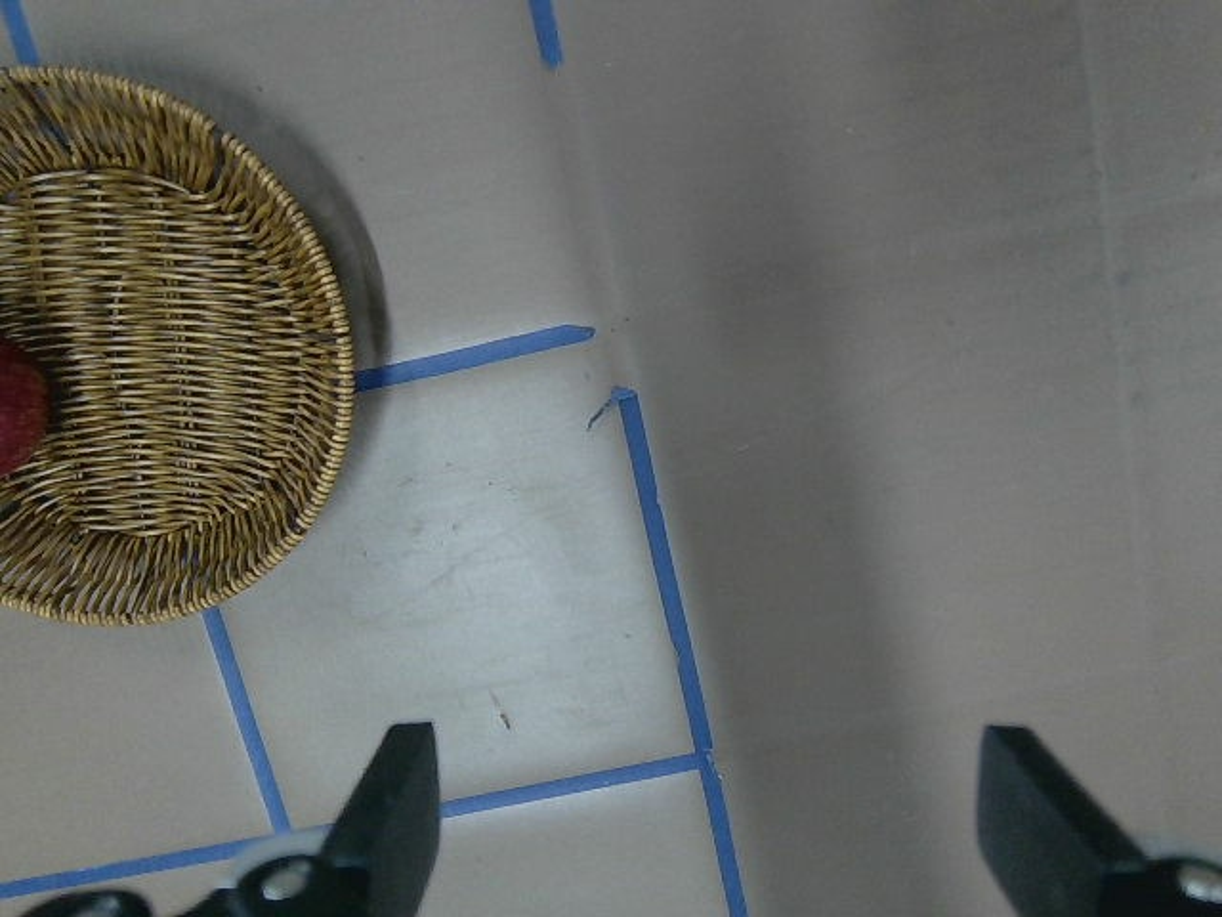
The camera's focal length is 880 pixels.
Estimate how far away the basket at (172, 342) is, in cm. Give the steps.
Actual span ≈ 22.9 cm
Opposite edges: (177, 100), (177, 618)
Apparent span = 618 − 100 = 518 px
Depth = focal length × actual span ÷ apparent span = 880 × 22.9 ÷ 518 = 38.9 cm
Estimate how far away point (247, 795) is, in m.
0.47
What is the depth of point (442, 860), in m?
0.48
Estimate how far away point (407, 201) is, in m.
0.41
